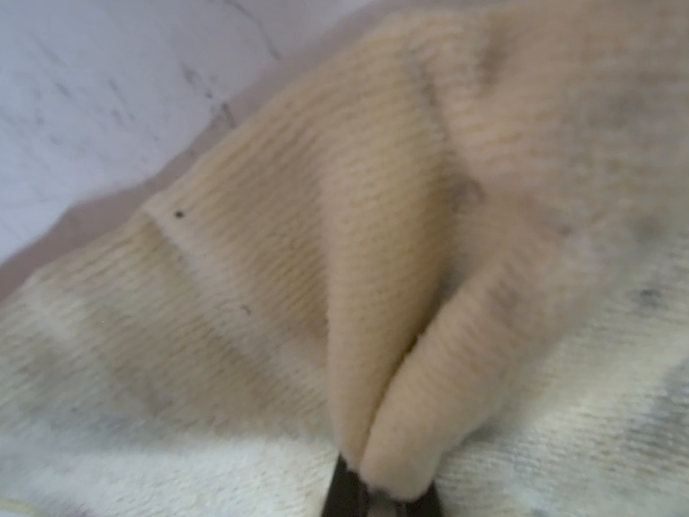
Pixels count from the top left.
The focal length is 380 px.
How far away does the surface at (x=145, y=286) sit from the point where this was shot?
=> About 8.4 centimeters.
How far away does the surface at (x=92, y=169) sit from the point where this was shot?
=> About 7.9 centimeters.
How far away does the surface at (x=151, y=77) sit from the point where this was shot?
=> About 7.1 centimeters.
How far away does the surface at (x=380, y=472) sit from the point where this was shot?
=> About 7.7 centimeters.
